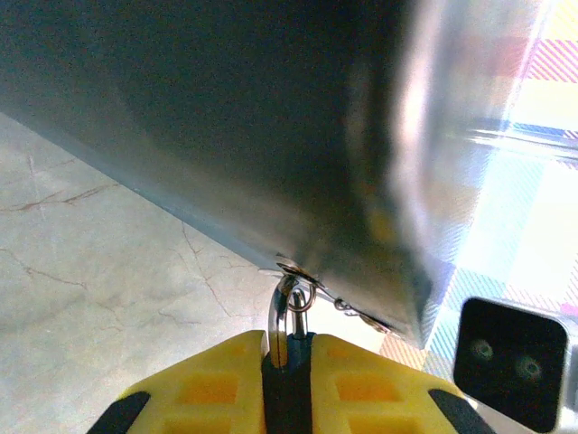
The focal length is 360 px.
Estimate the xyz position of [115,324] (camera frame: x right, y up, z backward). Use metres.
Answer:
(-0.048, -0.030, -0.099)

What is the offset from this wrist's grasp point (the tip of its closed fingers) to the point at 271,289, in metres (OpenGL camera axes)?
(-0.007, -0.001, -0.085)

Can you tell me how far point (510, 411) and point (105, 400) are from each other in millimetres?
146

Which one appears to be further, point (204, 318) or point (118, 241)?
point (204, 318)

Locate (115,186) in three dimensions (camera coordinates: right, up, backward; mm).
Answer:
(-41, 8, -86)

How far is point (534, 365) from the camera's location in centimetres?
13.3

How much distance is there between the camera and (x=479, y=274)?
69.3 cm

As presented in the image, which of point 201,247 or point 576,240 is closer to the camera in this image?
point 201,247

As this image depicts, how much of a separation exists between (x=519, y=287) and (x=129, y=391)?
2.522 feet

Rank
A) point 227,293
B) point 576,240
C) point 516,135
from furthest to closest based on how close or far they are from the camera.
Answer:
point 516,135 > point 576,240 > point 227,293

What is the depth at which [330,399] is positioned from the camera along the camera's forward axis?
2.37 inches

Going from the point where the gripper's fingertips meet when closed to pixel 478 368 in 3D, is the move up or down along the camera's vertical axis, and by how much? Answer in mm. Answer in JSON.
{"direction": "down", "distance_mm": 28}

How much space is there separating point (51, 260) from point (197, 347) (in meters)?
0.07

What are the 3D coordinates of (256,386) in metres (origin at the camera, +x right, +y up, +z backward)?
(-0.005, -0.031, -0.065)

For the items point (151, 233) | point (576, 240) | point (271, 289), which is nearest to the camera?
point (151, 233)

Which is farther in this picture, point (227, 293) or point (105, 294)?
point (227, 293)

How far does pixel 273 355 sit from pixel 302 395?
10mm

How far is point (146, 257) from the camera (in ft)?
0.33

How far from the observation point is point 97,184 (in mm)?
82

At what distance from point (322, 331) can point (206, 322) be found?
0.16m

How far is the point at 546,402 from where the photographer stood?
0.13m

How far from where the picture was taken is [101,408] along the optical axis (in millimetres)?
105

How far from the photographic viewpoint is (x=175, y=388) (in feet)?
0.22

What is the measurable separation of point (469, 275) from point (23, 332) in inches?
29.82

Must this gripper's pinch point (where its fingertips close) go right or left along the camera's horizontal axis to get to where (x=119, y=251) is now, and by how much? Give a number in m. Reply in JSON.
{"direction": "left", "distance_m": 0.044}

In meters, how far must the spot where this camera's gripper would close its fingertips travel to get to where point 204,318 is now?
0.05

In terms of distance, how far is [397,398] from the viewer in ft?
0.21
